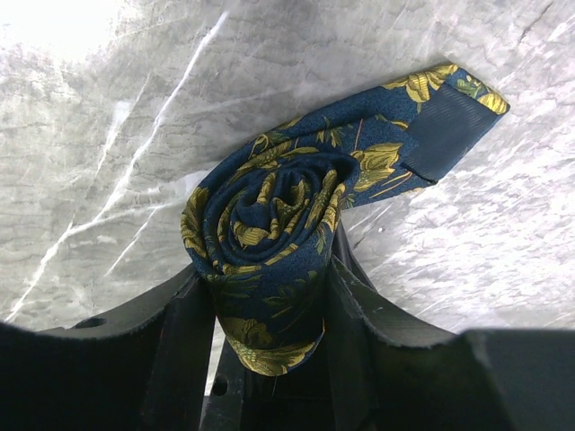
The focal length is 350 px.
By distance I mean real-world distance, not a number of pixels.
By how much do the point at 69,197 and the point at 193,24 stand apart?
94 mm

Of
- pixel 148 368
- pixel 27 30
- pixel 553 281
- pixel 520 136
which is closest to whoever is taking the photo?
pixel 148 368

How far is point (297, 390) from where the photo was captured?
0.169 metres

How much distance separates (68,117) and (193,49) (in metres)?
0.054

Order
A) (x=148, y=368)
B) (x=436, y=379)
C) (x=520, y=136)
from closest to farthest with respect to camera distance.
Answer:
(x=436, y=379)
(x=148, y=368)
(x=520, y=136)

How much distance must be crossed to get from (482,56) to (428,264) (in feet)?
0.517

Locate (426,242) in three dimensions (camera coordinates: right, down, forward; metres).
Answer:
(0.098, 0.018, 0.246)

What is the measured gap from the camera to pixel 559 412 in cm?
2.9

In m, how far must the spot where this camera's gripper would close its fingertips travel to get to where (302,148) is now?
0.050

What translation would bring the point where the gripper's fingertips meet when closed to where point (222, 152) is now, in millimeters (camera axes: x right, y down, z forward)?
(-23, -47, 8)

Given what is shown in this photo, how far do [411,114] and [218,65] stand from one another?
0.090 meters

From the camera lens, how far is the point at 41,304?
20.1 cm

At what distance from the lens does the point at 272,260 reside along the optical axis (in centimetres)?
11.8

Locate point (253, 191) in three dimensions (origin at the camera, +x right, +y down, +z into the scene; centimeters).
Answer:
(-1.3, -1.0, 13.6)

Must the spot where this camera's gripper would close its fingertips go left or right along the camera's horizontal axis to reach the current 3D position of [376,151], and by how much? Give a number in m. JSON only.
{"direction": "right", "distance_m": 0.049}

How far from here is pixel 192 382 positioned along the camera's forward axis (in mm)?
103

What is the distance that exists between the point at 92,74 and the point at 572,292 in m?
0.480

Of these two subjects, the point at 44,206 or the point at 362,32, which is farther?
the point at 44,206

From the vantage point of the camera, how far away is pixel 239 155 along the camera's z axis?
147 mm

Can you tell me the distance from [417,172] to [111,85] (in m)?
0.147

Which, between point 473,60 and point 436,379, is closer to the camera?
point 436,379

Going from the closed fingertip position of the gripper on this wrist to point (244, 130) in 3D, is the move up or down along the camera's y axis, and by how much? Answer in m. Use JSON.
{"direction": "up", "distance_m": 0.055}

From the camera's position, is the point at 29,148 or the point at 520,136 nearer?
the point at 29,148

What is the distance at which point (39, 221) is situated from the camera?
16.0cm

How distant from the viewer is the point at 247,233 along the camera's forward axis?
0.126 meters

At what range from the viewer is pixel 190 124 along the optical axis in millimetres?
144

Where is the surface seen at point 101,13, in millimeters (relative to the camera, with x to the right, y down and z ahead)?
(-59, -65, 111)
